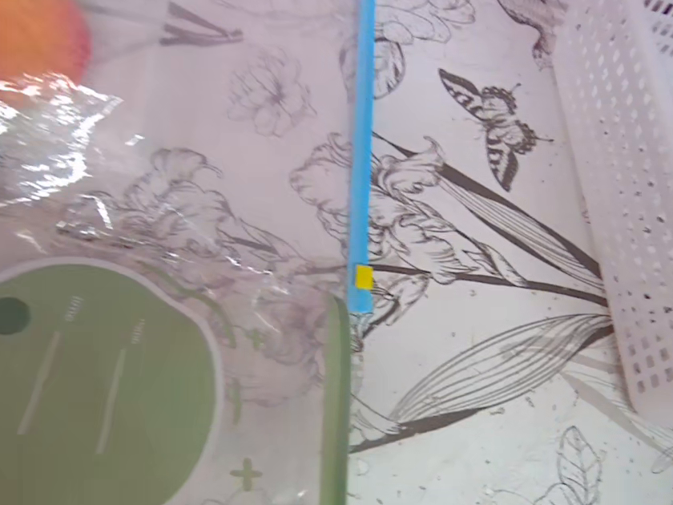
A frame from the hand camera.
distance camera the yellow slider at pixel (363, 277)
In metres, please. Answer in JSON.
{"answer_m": 0.305}

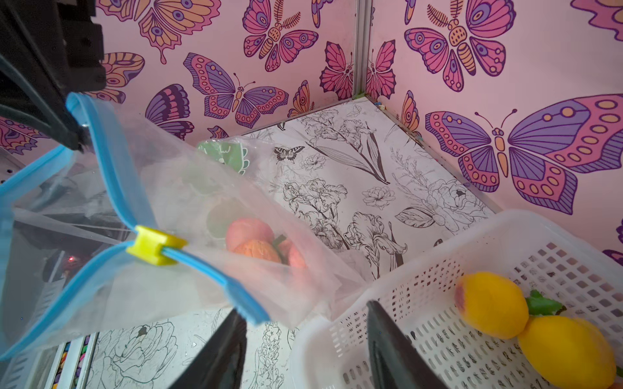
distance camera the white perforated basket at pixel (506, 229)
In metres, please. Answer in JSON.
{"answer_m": 0.286}

